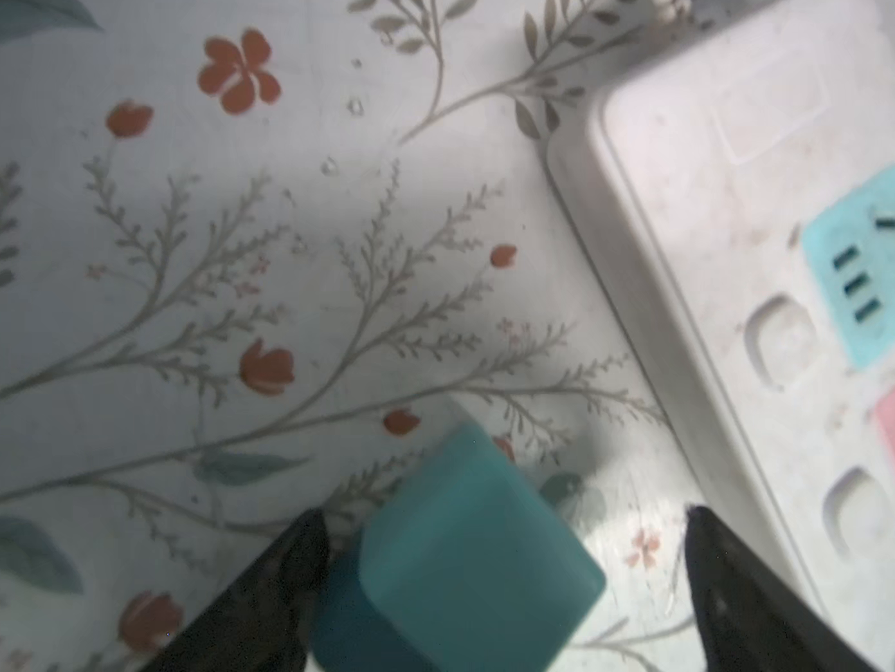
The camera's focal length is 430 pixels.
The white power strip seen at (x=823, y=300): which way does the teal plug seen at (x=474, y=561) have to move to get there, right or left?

right

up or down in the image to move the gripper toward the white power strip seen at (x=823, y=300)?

up

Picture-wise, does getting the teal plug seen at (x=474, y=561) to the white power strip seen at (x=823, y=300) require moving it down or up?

up

